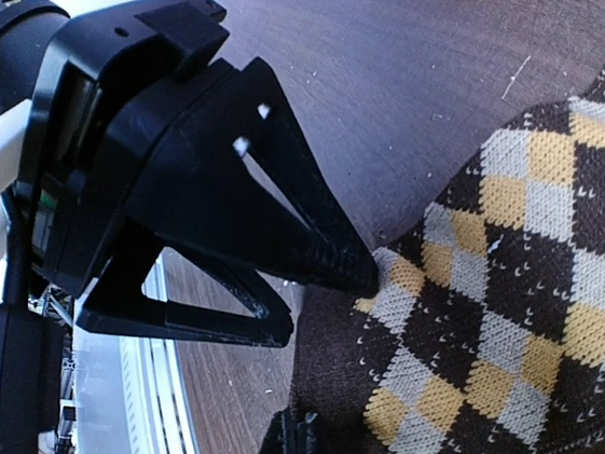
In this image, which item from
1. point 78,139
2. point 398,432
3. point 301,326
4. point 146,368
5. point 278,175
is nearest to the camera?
point 78,139

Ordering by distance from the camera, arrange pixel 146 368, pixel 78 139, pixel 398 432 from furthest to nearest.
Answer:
1. pixel 146 368
2. pixel 398 432
3. pixel 78 139

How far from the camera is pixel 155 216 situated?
2.72 inches

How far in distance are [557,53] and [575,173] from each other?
48mm

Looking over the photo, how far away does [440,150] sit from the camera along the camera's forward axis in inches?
4.53

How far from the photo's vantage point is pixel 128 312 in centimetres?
10.4

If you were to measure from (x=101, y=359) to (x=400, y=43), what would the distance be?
488 millimetres

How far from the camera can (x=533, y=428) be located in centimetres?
6.3

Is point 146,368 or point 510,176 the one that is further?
point 146,368

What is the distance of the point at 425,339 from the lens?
0.306 feet

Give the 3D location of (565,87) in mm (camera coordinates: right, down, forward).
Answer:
(77, -41, 83)

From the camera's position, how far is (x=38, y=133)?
0.188ft

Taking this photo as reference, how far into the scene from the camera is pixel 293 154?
10.8 centimetres

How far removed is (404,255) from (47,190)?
99 millimetres

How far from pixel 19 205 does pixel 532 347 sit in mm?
124

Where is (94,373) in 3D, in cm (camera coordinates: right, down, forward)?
(-30.1, 21.3, 44.2)

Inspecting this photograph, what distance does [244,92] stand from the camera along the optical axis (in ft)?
0.28

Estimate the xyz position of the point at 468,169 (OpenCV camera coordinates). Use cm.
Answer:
(4.5, -1.6, 9.2)

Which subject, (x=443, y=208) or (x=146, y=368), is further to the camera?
(x=146, y=368)

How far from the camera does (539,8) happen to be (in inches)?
3.59

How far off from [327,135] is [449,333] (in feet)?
0.35

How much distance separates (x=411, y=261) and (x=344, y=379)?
0.137 feet

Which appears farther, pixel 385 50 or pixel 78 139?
pixel 385 50
